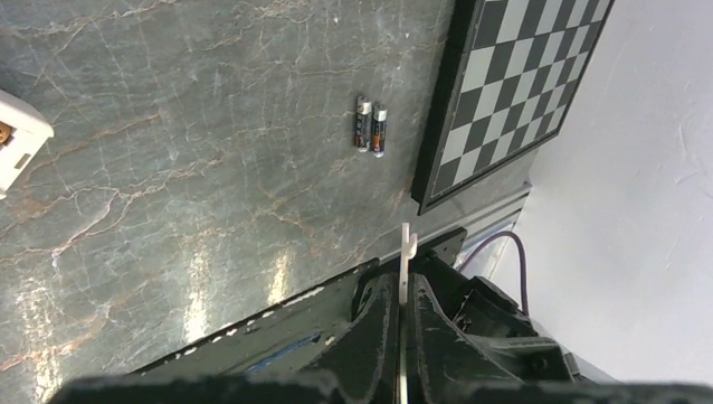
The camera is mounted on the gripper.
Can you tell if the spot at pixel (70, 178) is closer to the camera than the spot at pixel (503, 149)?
yes
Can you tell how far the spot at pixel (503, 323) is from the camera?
The image puts the spot at pixel (503, 323) at a depth of 0.455 m.
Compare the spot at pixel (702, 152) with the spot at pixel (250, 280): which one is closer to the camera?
Depth-wise, of the spot at pixel (702, 152) and the spot at pixel (250, 280), the nearer is the spot at pixel (250, 280).
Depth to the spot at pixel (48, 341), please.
The spot at pixel (48, 341) has a depth from the camera of 0.262 m.
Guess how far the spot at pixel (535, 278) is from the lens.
The camera sees the spot at pixel (535, 278) at a depth of 0.785 m.
